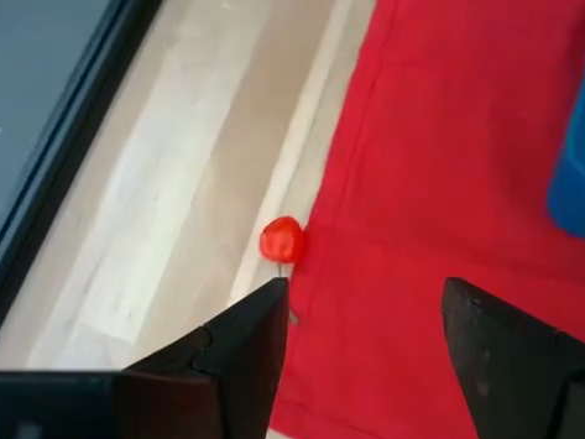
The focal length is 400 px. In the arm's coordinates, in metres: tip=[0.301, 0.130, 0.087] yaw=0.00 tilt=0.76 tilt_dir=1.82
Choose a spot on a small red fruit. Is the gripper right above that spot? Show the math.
Small red fruit: pixel (283, 234)
Where the gripper would land: (398, 336)
Offset right in the image: about -0.052 m
Offset up in the image: about 0.050 m
Image right, in the arm's axes = (cos(yaw), sin(yaw)) = (cos(0.00), sin(0.00)) = (1.000, 0.000)
Image up, in the arm's axes = (-sin(yaw), cos(yaw)) = (0.000, 1.000)
Move = offset right * image right + offset up * image up = -0.052 * (1.000, 0.000) + 0.050 * (0.000, 1.000) = (-0.052, 0.050) m
Target = tip + move = (0.301, 0.130) + (-0.052, 0.050) = (0.249, 0.180) m
Distance to move = sqrt((-0.052)^2 + 0.050^2) = 0.072 m
Lined up (within 0.02 m)? 0.072 >= 0.02, so no
